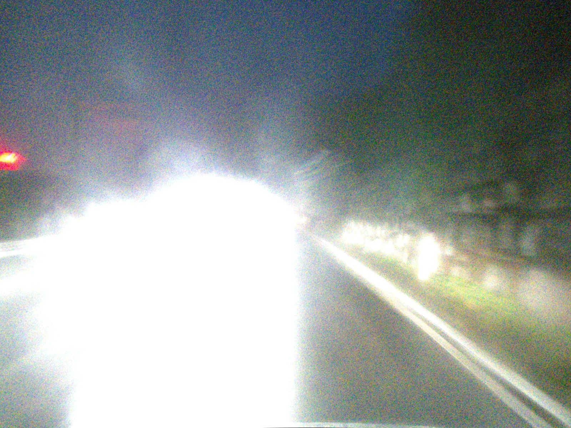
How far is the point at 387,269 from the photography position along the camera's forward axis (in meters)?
13.9

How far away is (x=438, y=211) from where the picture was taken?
42.6ft

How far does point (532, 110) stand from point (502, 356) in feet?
13.8

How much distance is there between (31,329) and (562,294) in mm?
6628

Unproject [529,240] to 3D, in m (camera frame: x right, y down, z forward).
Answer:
(3.40, 0.35, 7.91)

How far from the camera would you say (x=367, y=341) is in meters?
6.91

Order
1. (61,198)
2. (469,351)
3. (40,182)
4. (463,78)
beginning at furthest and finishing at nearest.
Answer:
(463,78), (61,198), (40,182), (469,351)

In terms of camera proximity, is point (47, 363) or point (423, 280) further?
point (423, 280)

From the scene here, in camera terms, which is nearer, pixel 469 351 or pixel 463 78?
pixel 469 351

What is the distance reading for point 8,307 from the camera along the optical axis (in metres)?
9.15

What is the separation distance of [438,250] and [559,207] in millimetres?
4279

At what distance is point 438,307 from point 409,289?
6.94 feet

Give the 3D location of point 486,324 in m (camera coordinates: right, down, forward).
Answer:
(2.53, 1.31, 7.13)

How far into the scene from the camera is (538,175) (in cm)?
797

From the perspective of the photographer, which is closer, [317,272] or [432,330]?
[432,330]

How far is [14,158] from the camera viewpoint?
31.4m

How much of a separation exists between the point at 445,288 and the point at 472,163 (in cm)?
251

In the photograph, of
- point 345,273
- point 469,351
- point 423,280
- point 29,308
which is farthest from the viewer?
point 345,273

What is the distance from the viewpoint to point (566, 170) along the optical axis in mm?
7121

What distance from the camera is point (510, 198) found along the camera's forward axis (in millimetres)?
8952

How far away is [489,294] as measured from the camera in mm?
8652

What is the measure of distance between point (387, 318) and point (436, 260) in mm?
4270

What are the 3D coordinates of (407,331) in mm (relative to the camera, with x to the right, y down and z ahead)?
(1581, 1462, 7446)
